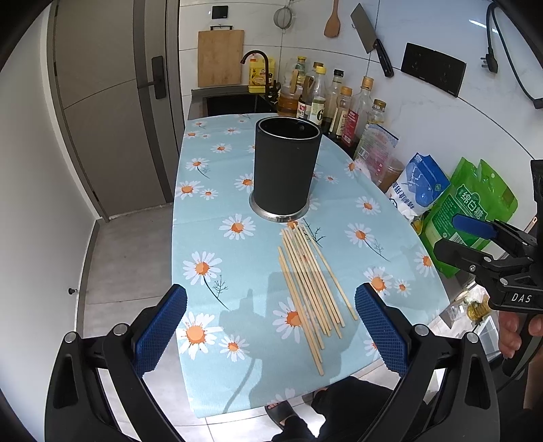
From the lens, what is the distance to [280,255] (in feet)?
1.12

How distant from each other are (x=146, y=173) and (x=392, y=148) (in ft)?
5.06

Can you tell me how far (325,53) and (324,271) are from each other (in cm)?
81.6

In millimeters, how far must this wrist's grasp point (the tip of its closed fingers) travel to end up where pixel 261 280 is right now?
185

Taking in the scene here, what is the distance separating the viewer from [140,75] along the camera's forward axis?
0.80 m

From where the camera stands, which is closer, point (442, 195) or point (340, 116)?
point (442, 195)

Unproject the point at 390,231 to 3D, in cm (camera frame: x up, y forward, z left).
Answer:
(-0.7, 39.8, -25.0)

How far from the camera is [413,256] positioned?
1.148 feet

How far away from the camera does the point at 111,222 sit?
1454 mm

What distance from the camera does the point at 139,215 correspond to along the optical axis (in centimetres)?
153.4

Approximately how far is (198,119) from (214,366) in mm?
821

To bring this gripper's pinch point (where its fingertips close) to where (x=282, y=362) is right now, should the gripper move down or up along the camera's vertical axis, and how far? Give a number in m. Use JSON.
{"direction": "down", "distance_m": 0.138}

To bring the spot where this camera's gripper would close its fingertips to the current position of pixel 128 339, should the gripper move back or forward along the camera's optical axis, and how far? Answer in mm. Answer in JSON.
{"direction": "back", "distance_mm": 71}

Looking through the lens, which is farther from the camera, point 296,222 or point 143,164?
point 143,164

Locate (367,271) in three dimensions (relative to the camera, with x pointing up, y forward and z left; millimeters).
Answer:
(-75, 331, -163)

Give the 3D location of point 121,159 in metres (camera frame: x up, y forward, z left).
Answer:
(0.483, 1.154, 1.084)

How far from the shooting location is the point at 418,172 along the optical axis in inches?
14.22

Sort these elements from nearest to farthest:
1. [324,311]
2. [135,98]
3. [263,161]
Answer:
[324,311]
[263,161]
[135,98]

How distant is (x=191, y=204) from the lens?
0.40 metres

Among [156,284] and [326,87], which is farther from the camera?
[156,284]

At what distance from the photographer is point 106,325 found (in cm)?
91.1

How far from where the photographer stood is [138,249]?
4.348 feet

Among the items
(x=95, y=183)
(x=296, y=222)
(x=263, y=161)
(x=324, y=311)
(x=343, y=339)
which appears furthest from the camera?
(x=95, y=183)

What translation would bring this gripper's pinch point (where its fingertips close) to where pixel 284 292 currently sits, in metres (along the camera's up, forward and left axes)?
(-0.061, 0.168, -0.017)

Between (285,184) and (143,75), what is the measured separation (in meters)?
1.23

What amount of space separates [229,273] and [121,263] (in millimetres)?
1400

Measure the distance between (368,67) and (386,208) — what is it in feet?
1.43
